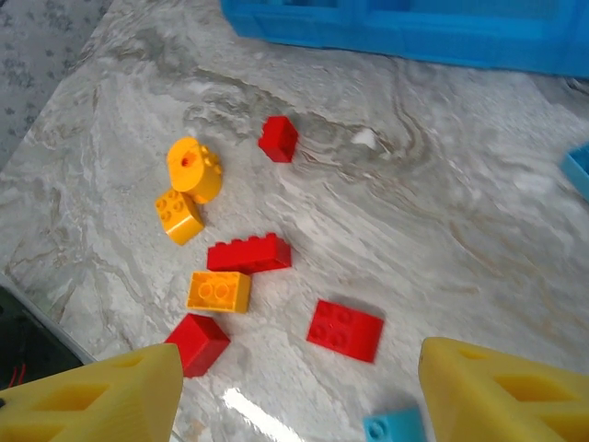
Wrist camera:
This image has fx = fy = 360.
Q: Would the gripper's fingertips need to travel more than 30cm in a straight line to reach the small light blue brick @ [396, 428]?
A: no
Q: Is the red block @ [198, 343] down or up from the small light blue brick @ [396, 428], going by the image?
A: up
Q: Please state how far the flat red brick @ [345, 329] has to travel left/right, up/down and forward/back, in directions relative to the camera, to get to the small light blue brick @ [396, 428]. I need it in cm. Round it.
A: right by 2cm, down by 5cm, back by 4cm
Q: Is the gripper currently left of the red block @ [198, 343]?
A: no
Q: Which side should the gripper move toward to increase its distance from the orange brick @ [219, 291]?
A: right
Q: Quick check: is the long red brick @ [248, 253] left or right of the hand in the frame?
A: left
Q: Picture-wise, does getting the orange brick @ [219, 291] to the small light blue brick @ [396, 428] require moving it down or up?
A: down
